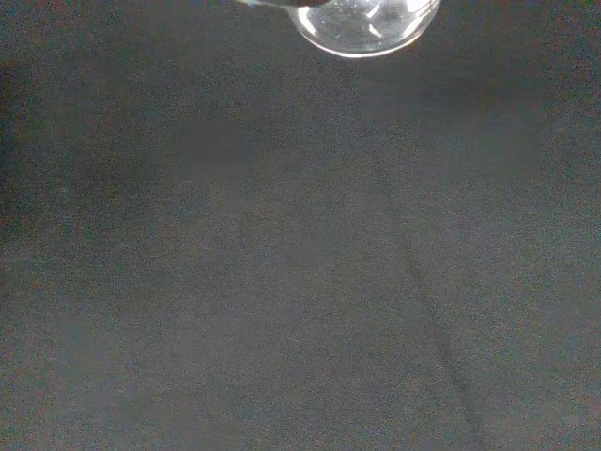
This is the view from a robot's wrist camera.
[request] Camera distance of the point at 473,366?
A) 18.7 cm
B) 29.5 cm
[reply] B)
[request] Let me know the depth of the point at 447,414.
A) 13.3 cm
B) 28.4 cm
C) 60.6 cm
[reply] B)
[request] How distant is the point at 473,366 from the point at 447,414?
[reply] 2.9 cm
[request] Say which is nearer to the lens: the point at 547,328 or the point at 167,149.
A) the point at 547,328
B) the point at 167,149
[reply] A)
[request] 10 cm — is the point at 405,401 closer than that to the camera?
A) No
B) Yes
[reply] A)
